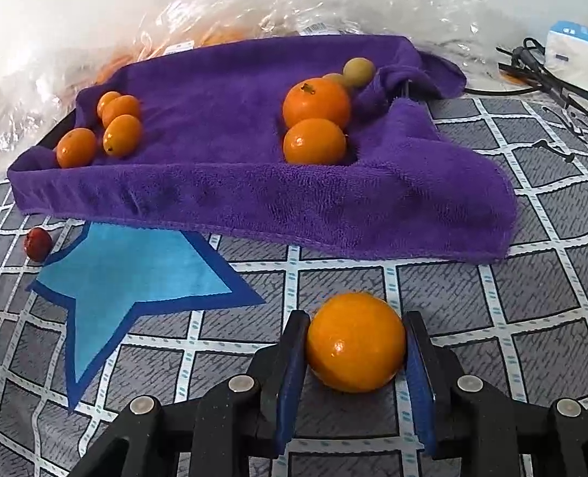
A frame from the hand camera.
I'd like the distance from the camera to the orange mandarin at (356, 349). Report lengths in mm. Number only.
95
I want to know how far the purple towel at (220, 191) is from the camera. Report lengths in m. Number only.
0.149
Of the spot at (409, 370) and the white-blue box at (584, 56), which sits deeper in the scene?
white-blue box at (584, 56)
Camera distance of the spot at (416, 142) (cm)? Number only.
12.7
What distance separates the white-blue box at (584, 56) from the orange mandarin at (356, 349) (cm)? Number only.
36.4
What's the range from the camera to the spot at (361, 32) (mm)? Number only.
277
